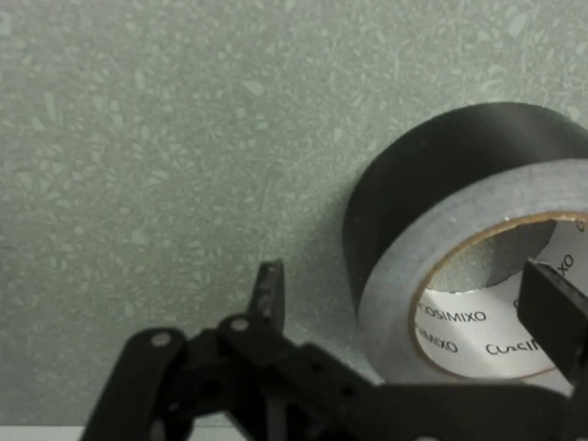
1. Which sits in front relative to the camera, point (563, 250) or the roll at (446, 165)? Reply in plain English.
It's the roll at (446, 165).
2. Under 4.3 in from the camera, point (354, 147)? (Y/N)
N.
3. What distance separates point (265, 335) from point (457, 201)? Reply in plain English.
Looks like 2.6 in.
4. need distance point (354, 147) to the roll at (446, 165)
Reply in plain English.
roughly 1.7 in
